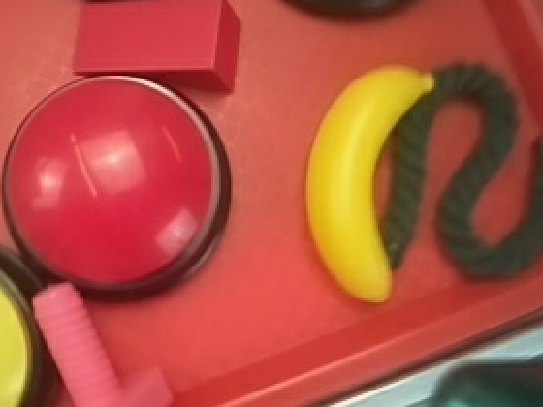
- Does the spot at pixel column 57, row 254 lie beyond 12 centimeters of the camera?
- Yep.
- Point to a banana, then give the depth in cm. If it isn't there, say "N/A".
- column 350, row 175, 23.8 centimeters
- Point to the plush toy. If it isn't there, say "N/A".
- N/A
